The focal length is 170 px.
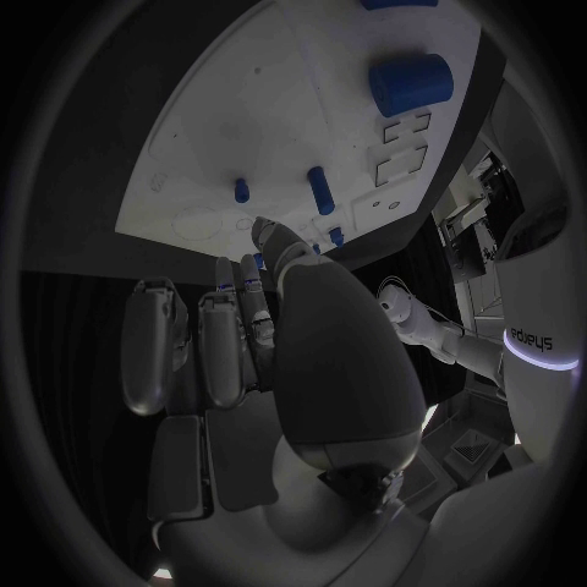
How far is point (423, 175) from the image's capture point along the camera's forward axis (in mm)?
189

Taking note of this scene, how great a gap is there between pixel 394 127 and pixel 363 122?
30 mm

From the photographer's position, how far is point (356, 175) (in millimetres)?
176

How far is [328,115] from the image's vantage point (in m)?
0.103

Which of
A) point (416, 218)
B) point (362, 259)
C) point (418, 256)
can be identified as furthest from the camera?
point (418, 256)

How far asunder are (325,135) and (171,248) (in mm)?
221

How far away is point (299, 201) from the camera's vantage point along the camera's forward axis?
0.185 metres

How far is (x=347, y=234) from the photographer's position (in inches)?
12.96

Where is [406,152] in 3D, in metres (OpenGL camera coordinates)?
(0.127, 0.122, -0.126)

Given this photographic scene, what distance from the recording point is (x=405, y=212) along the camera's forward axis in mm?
297

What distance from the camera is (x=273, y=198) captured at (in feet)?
0.550

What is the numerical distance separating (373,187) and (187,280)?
1.193ft

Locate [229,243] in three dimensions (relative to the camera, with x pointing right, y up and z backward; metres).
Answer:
(-0.091, 0.060, -0.238)

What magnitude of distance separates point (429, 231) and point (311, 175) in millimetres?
1495

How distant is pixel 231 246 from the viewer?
0.807ft

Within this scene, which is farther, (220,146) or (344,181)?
(344,181)

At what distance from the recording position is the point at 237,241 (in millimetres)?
240

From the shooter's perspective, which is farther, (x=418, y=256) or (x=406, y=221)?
(x=418, y=256)

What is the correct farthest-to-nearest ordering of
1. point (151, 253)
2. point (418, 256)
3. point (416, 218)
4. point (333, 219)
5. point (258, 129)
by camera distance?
point (418, 256) → point (416, 218) → point (333, 219) → point (151, 253) → point (258, 129)

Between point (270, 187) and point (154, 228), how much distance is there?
0.451ft

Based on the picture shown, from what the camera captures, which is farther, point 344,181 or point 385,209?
point 385,209

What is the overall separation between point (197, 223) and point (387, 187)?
0.262m

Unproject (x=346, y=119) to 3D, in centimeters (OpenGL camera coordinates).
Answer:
(5.0, 12.1, -10.8)
